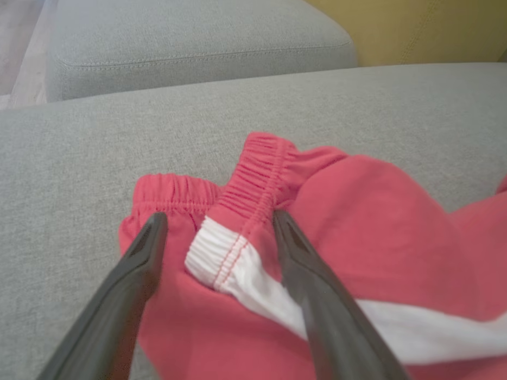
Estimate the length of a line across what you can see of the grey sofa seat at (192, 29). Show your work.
Physical span ≈ 50.0 cm
Edges: (50, 46), (324, 15)
Span in the image = √((324 - 50)² + (46 - 15)²) = 276 px
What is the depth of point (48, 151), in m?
0.183
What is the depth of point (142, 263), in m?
0.079
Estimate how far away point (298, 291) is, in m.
0.080
